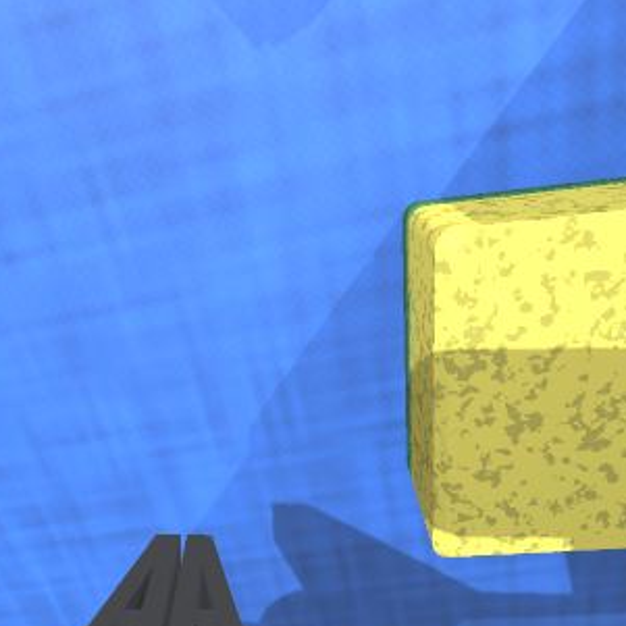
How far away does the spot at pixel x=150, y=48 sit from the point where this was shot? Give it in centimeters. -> 11.3
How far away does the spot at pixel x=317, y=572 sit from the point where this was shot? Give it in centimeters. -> 15.6
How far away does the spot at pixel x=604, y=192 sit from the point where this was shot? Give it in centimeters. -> 10.9
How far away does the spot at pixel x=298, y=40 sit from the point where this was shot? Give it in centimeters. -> 11.4
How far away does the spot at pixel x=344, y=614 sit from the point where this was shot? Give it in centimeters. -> 16.1
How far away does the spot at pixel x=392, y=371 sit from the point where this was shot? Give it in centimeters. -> 13.6
